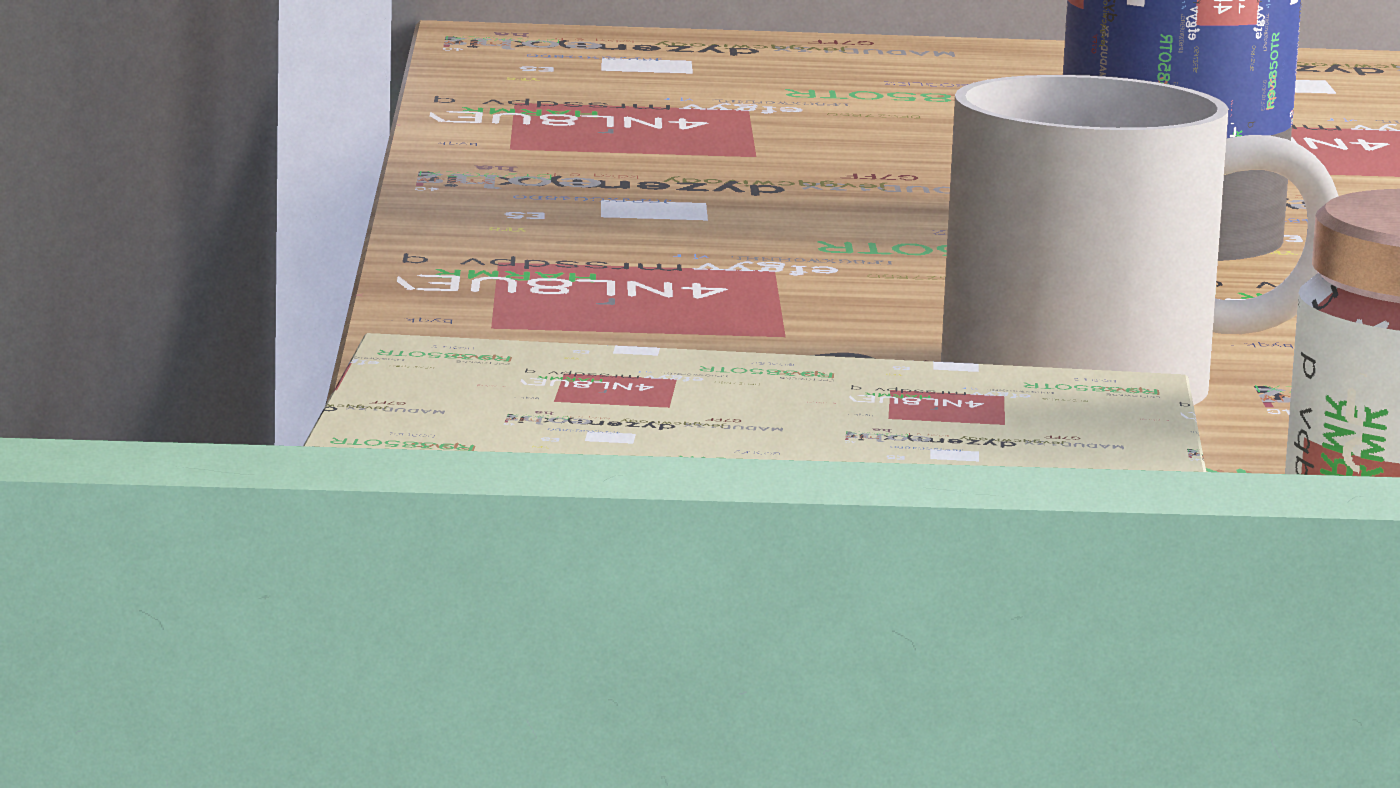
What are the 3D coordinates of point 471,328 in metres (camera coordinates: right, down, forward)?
(-0.068, -0.019, 1.248)

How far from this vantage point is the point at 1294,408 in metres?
0.949

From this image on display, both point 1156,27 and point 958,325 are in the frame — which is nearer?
point 958,325

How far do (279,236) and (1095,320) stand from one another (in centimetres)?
248.2

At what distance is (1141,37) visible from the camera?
4.423 feet

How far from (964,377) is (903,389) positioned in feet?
0.063

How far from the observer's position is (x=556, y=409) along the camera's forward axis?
93.9cm

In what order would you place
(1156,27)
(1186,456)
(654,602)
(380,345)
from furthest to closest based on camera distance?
(1156,27) > (380,345) > (1186,456) > (654,602)

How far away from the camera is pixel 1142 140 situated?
3.799 ft

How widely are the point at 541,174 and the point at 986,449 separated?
1.817 ft

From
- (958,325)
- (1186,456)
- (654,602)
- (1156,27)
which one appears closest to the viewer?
(654,602)

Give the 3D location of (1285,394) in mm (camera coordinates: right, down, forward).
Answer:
(168, 0, 1209)

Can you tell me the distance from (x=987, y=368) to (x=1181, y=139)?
200 millimetres

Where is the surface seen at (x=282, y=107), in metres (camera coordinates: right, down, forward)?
(-0.354, -0.243, 3.574)

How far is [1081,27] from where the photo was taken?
53.76 inches

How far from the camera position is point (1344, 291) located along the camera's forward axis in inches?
36.71

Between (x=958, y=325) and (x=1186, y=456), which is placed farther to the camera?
(x=958, y=325)

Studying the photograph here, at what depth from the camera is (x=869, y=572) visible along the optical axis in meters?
0.551

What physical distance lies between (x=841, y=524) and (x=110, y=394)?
0.627 meters

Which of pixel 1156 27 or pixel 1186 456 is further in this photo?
pixel 1156 27

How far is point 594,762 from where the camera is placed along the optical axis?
55.7 centimetres

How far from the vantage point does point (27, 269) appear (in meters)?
0.968
